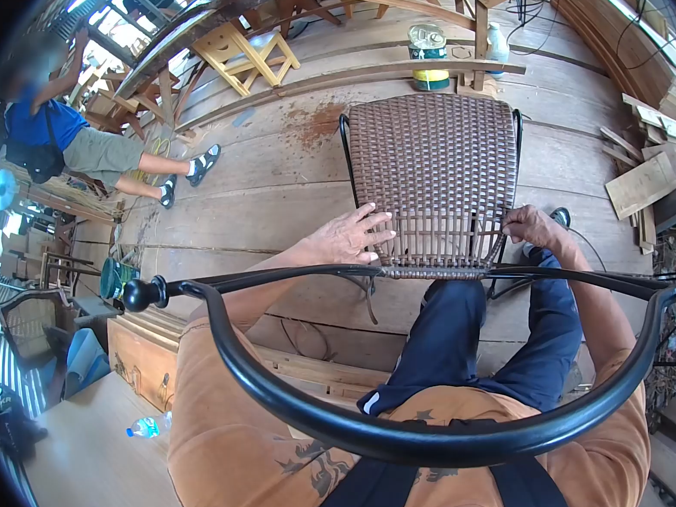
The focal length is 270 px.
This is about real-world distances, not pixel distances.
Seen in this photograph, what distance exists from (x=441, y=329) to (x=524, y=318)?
1.948 feet

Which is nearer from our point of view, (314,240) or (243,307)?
(243,307)

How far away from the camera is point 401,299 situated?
89.3cm

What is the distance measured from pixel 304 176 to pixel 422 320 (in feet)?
2.852

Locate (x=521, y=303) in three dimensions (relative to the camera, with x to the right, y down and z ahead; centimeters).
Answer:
(65.3, 17.6, 76.9)

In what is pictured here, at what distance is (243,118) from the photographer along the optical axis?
1383mm

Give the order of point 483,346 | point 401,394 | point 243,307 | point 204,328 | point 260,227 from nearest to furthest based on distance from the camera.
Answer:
1. point 204,328
2. point 243,307
3. point 401,394
4. point 483,346
5. point 260,227

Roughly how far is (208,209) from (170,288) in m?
1.297

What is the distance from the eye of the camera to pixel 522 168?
32.22 inches

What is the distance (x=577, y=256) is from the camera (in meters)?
0.274

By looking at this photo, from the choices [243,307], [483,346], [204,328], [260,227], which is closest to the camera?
[204,328]

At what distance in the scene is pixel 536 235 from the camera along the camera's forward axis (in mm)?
339

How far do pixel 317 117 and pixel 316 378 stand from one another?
1.133m

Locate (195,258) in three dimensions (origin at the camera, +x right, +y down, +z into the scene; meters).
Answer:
(-0.773, 0.023, 1.289)

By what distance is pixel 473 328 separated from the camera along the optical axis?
436 millimetres

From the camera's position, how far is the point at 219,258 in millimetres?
1226

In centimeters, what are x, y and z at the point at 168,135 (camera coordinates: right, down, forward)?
(-144.8, -100.1, 174.6)

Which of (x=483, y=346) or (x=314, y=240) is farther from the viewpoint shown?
(x=483, y=346)

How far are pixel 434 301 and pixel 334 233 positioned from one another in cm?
22.3

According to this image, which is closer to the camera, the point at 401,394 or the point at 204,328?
the point at 204,328

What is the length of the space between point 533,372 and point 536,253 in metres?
0.440

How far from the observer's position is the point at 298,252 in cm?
44.3

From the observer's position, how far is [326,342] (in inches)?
38.52
